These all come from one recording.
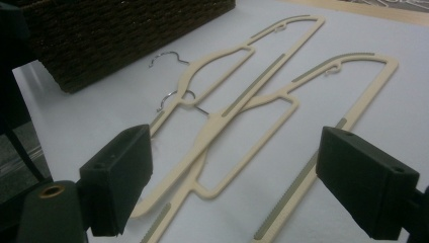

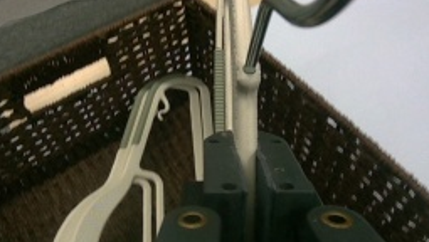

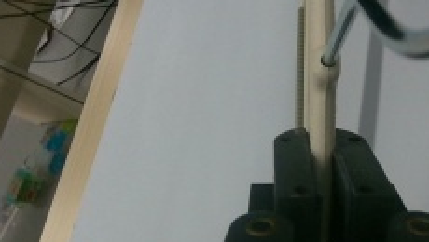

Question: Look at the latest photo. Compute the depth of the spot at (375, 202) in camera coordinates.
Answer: 0.074 m

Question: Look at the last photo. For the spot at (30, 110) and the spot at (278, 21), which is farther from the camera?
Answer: The spot at (30, 110)

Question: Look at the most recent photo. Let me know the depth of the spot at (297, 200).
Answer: 0.077 m

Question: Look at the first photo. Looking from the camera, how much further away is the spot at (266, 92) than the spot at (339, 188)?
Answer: 0.193 m

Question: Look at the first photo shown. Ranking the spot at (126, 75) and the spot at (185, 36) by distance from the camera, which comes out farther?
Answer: The spot at (185, 36)

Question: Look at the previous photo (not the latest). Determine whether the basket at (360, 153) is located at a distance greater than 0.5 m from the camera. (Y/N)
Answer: N

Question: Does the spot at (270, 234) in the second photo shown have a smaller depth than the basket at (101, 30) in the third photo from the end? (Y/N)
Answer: Y

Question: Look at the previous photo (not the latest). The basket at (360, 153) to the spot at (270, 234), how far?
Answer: 0.185 m

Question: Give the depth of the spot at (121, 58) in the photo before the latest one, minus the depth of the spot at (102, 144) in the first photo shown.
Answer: 0.068 m

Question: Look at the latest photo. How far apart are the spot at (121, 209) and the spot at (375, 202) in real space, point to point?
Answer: 0.321 m

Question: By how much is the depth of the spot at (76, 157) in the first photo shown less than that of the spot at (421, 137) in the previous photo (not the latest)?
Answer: 0.110 m

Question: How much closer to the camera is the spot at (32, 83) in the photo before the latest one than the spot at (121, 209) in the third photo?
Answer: 0.077 m

